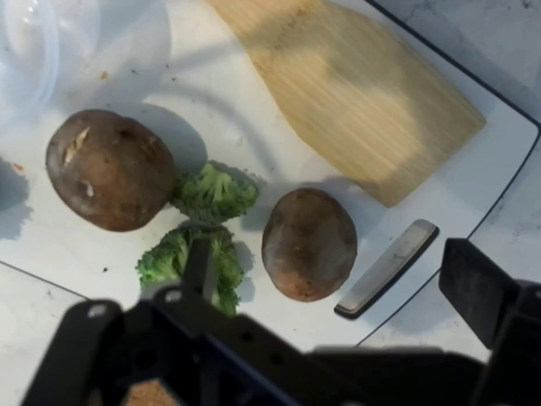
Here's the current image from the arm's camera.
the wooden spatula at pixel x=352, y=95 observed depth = 19.3 cm
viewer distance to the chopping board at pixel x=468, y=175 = 22.5 cm
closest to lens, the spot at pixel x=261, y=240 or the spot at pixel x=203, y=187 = the spot at pixel x=203, y=187
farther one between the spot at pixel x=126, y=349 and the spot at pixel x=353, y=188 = the spot at pixel x=353, y=188
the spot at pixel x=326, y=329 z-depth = 27.3 cm
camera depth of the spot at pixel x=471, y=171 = 22.5 cm
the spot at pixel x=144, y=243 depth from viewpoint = 22.5 cm
